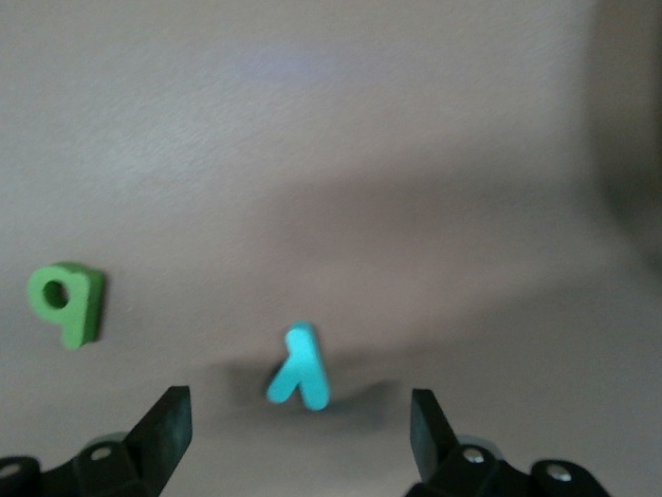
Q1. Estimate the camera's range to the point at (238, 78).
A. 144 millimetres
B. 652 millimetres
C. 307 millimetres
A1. A

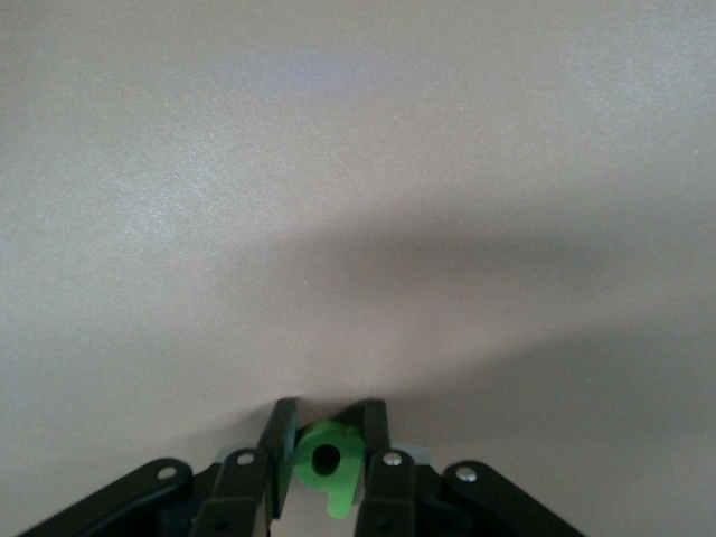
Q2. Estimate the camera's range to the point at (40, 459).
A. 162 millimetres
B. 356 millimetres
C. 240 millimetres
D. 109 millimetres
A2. A

